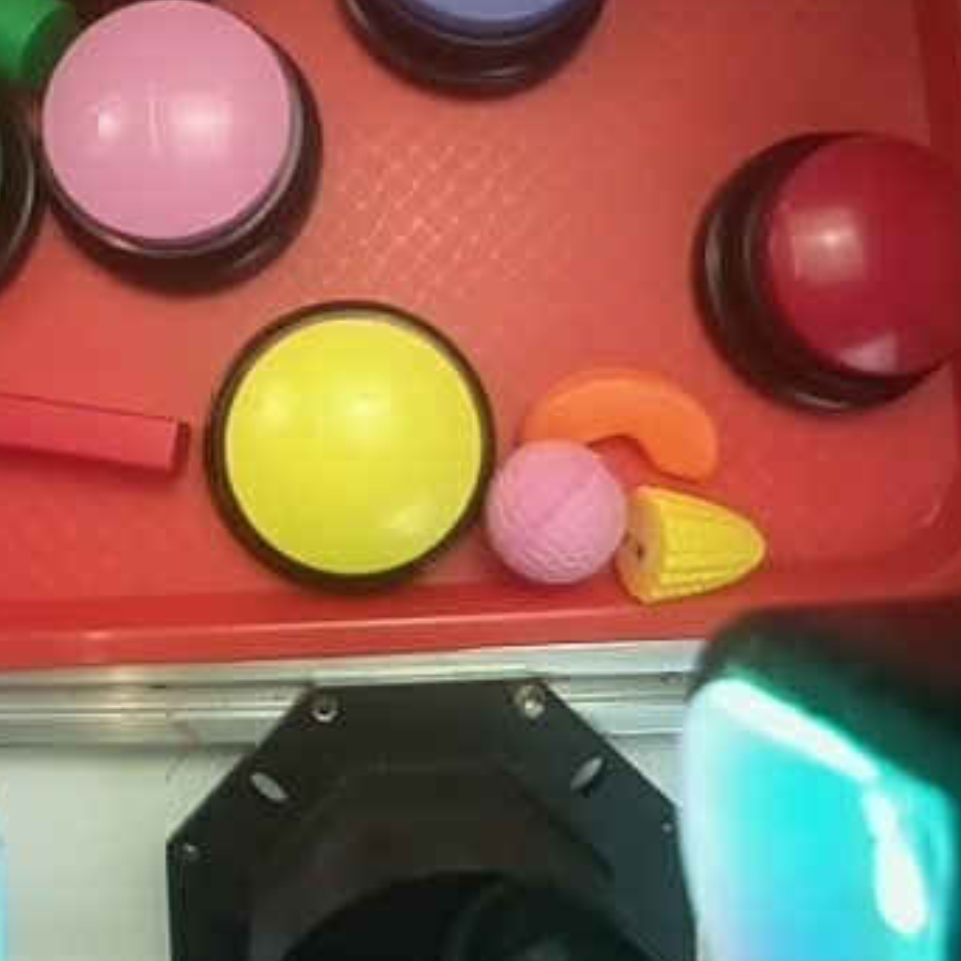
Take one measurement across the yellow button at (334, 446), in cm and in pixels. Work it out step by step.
True span ≈ 7.7 cm
Endpoints: (209, 446), (490, 446)
Span in pixels = 490 - 209 = 281 px
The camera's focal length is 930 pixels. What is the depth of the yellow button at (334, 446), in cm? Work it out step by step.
Distance = focal length · true span / span in pixels = 930 · 7.7 / 281 = 25.5 cm
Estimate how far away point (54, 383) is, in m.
0.28
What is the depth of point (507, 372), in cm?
28.3
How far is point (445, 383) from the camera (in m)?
0.25
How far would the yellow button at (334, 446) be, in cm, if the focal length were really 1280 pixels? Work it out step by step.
Distance = focal length · true span / span in pixels = 1280 · 7.7 / 281 = 35.1 cm
